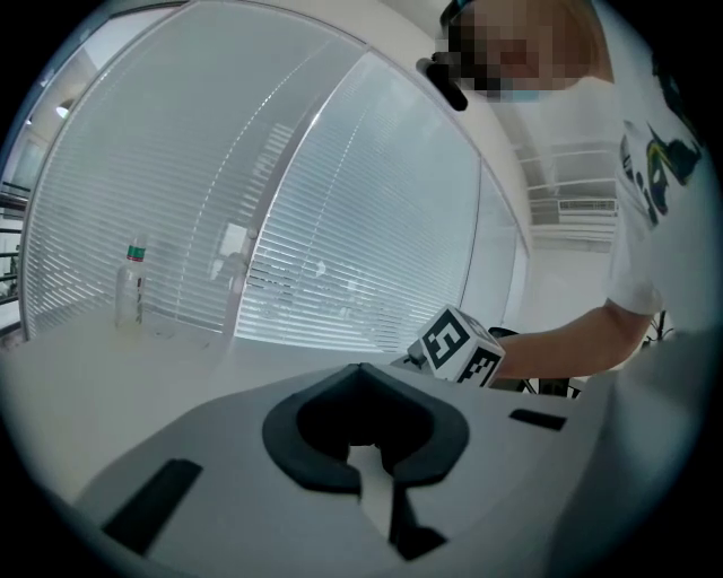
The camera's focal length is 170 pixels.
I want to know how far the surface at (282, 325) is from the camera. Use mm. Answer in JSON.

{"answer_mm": 500}

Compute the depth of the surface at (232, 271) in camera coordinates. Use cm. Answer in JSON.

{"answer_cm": 40.4}

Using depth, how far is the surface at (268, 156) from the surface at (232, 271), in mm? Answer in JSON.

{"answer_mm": 361}

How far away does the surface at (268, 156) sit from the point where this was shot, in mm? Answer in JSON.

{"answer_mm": 398}

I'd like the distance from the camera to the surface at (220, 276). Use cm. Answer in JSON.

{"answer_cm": 38.8}

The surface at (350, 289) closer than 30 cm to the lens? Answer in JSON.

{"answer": false}

